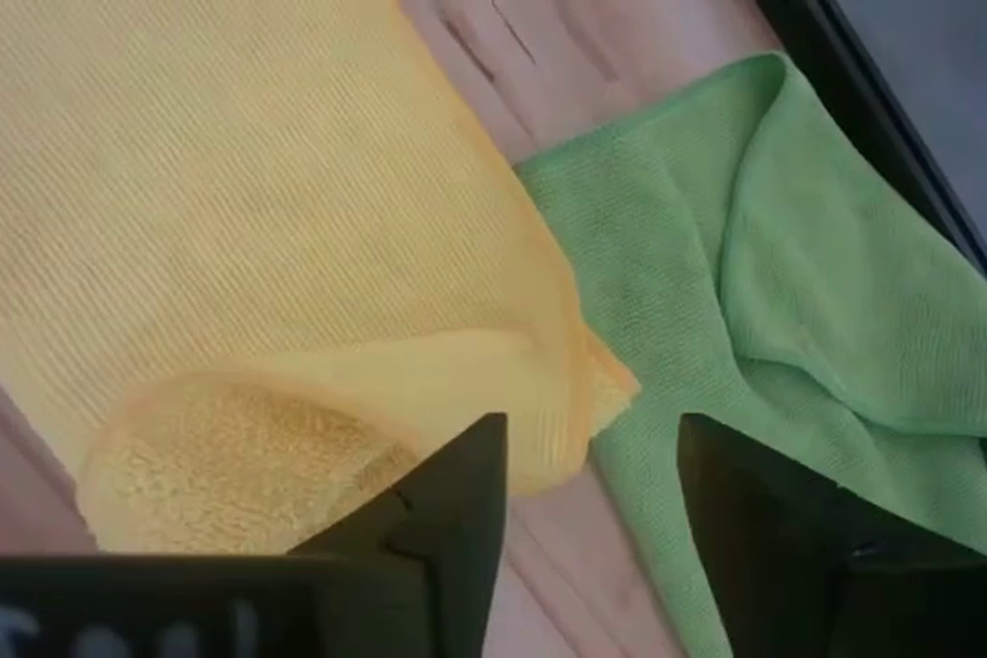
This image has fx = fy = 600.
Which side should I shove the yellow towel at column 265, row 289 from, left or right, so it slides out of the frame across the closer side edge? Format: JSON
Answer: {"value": "right"}
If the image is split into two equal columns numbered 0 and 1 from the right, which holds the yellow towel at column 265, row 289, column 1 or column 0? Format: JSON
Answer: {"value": "column 1"}
